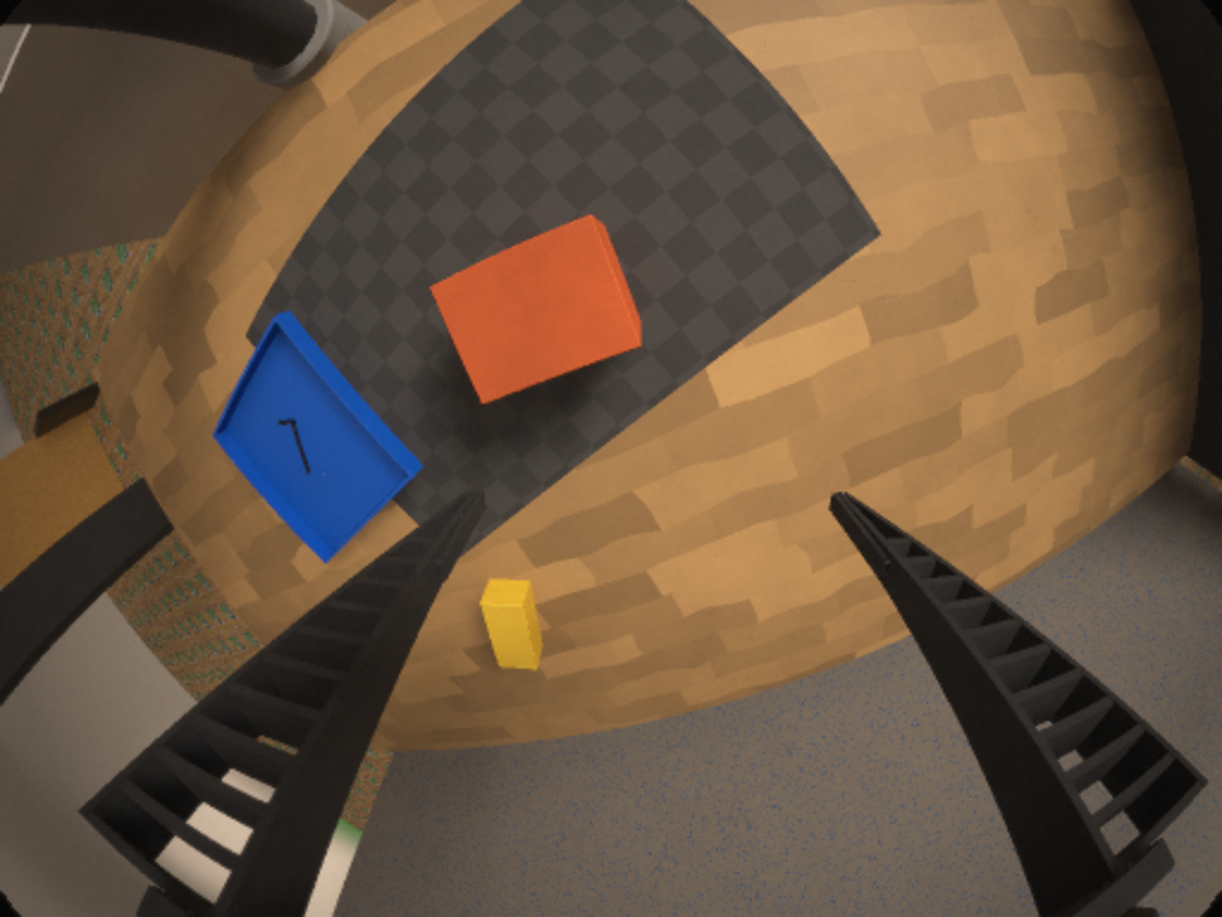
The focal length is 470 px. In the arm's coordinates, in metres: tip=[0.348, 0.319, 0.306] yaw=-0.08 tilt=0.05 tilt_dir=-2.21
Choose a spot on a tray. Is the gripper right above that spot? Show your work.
Tray: pixel (323, 435)
Spot straight below the gripper: (649, 350)
Offset right in the picture ~ -0.286 m
Offset up in the picture ~ -0.066 m
Picture right, in the arm's axes = (cos(yaw), sin(yaw)) = (cos(-0.08), sin(-0.08)) = (0.997, -0.080)
Picture up, in the arm's axes = (-sin(yaw), cos(yaw)) = (0.080, 0.997)
Move = offset right * picture right + offset up * picture up = -0.286 * (0.997, -0.080) + (-0.066) * (0.080, 0.997) = (-0.290, -0.043) m
Goal = tip + move = (0.348, 0.319) + (-0.290, -0.043) = (0.058, 0.276) m
Length of the move = sqrt((-0.290)**2 + (-0.043)**2) = 0.293 m
Lined up (within 0.02 m)? 0.293 >= 0.02, so no
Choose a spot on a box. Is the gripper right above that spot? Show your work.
Box: pixel (540, 309)
Spot straight below the gripper: (649, 350)
Offset right in the picture ~ -0.057 m
Offset up in the picture ~ 0.040 m
Picture right, in the arm's axes = (cos(yaw), sin(yaw)) = (cos(-0.08), sin(-0.08)) = (0.997, -0.080)
Picture up, in the arm's axes = (-sin(yaw), cos(yaw)) = (0.080, 0.997)
Move = offset right * picture right + offset up * picture up = -0.057 * (0.997, -0.080) + 0.040 * (0.080, 0.997) = (-0.054, 0.044) m
Goal = tip + move = (0.348, 0.319) + (-0.054, 0.044) = (0.294, 0.363) m
Length of the move = sqrt((-0.054)**2 + 0.044**2) = 0.070 m
Lined up (within 0.02 m)? 0.070 >= 0.02, so no
